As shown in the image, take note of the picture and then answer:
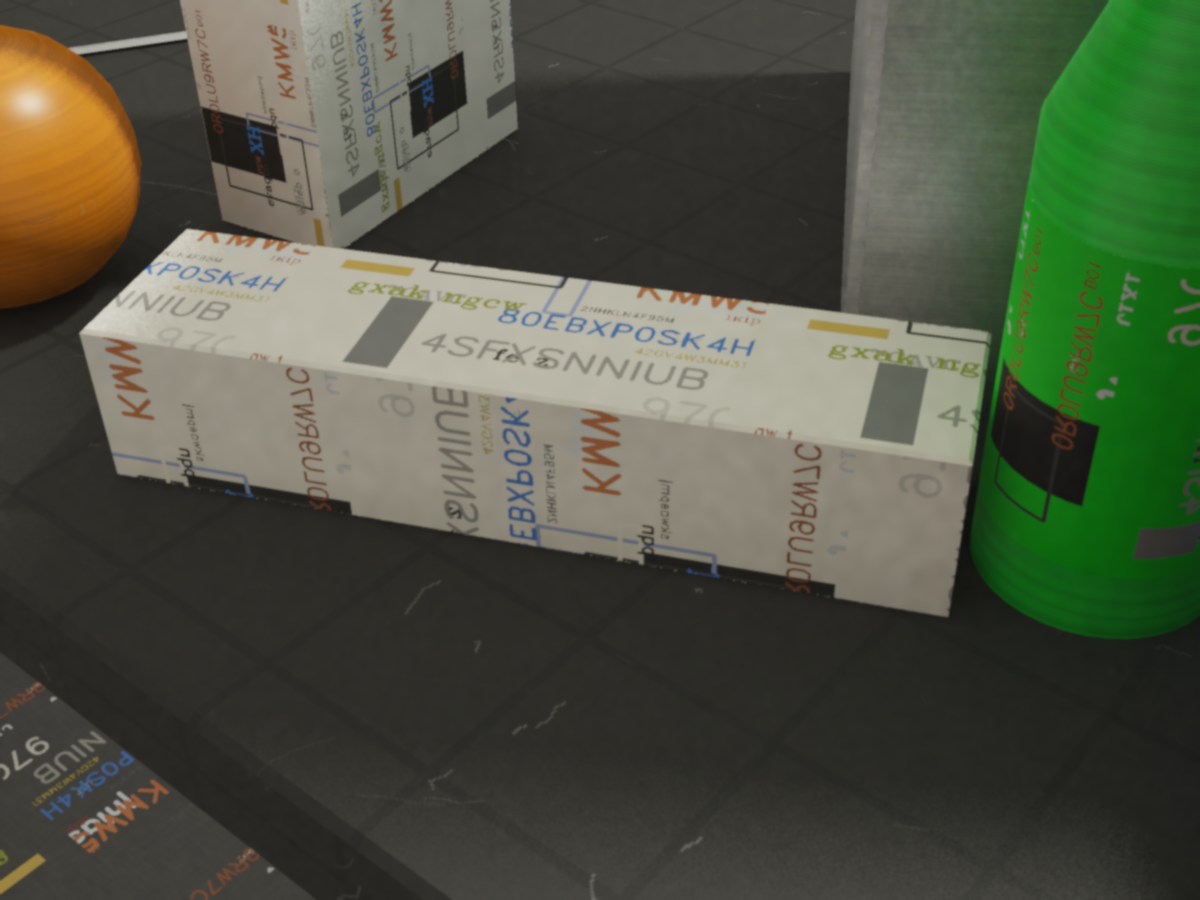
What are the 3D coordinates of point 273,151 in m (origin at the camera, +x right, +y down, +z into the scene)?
(-0.085, -0.078, 0.393)

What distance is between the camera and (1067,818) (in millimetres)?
247

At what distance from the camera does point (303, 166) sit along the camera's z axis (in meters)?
0.390

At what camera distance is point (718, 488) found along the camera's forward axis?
11.10 inches

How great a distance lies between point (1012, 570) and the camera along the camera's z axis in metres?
0.284

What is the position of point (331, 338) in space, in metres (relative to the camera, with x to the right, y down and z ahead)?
(-0.054, -0.022, 0.299)

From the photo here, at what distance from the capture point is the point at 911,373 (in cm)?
28.5

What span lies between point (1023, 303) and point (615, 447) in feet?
0.257

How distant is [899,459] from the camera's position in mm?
266

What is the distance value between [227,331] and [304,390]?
0.84 inches

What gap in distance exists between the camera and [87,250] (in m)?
0.366

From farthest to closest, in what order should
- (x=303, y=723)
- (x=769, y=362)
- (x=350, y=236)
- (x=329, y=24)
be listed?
(x=350, y=236) → (x=329, y=24) → (x=769, y=362) → (x=303, y=723)

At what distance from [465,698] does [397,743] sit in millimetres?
15

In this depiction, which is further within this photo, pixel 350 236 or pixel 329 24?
pixel 350 236

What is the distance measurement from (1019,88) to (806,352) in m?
0.066

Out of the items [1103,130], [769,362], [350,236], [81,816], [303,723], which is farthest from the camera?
[81,816]

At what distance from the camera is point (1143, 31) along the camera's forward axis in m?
0.226

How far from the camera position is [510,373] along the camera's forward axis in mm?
288

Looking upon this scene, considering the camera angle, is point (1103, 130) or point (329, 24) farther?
point (329, 24)

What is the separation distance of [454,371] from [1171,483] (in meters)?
0.132

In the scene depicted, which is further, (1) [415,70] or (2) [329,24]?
(1) [415,70]

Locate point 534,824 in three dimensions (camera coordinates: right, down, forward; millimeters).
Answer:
(-11, 62, 248)

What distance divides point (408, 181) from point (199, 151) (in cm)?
7.8
